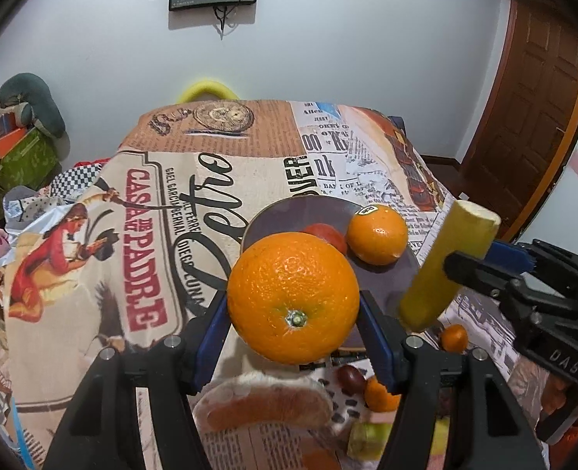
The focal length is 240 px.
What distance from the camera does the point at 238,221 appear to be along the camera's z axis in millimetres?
281

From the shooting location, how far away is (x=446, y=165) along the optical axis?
1796 millimetres

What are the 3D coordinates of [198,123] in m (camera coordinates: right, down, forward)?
(-0.174, -0.213, 0.399)

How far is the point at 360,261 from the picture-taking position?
0.253 metres

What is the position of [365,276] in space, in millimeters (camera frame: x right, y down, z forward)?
(81, 44, 243)

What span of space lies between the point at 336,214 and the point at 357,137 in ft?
0.789

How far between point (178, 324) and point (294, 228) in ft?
0.508

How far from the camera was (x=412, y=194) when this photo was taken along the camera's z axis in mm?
355

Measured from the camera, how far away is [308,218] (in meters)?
0.276

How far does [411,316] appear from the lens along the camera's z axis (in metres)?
0.157

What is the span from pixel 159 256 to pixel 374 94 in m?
1.484

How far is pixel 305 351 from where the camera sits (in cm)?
8.9

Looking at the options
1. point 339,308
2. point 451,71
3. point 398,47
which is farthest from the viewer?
point 451,71

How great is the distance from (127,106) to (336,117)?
112.1 cm

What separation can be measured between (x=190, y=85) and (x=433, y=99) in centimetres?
159.8

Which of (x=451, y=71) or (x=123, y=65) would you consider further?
(x=451, y=71)

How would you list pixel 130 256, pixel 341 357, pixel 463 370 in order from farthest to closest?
pixel 130 256
pixel 341 357
pixel 463 370

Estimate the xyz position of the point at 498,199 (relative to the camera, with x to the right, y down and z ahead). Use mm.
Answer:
(1720, -291, 1384)

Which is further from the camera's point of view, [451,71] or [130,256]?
[451,71]

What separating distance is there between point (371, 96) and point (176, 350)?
1.560m

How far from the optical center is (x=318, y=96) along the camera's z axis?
1171 mm

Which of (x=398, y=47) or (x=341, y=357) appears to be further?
(x=398, y=47)

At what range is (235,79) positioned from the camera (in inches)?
39.36
